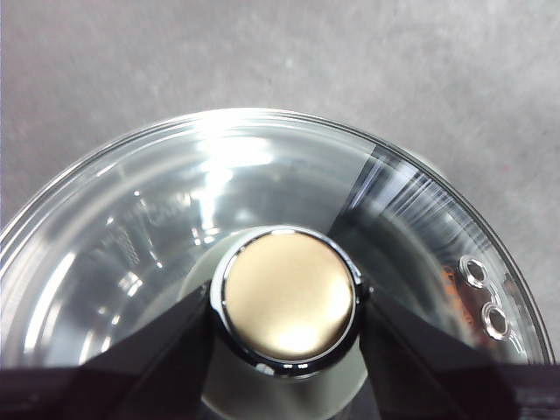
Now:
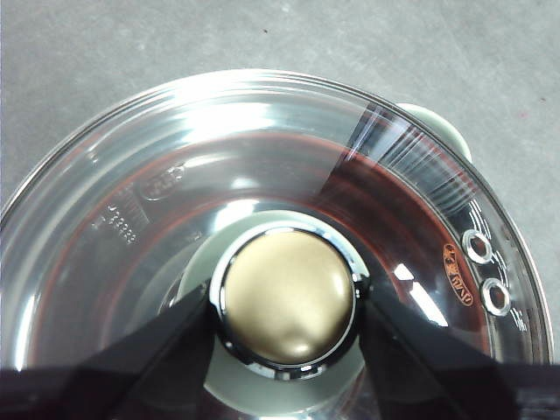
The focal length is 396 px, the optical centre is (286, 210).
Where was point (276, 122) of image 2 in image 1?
[281, 160]
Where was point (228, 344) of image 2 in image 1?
moved
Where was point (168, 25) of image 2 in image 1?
[181, 73]
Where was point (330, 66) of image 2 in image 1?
[328, 115]
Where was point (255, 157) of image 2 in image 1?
[257, 189]
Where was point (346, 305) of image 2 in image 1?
moved
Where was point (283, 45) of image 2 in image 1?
[286, 95]
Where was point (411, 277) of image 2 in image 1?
hidden
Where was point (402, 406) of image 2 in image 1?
on the gripper
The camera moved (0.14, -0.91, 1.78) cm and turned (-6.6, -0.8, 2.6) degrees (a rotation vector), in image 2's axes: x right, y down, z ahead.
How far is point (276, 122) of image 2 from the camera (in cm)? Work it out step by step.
Match in image 1: (281, 160)
Lens distortion: small
With the camera's turn undone = (281, 160) rotated by (6.6, 0.8, -2.6) degrees = (283, 113)
Disparity in y = 113 - 122 = -9 px, too small to triangulate
Depth by eye ≈ 19.0 cm
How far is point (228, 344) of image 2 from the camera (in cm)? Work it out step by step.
Match in image 1: it moved, so can't triangulate
Depth by eye ≈ 10.9 cm
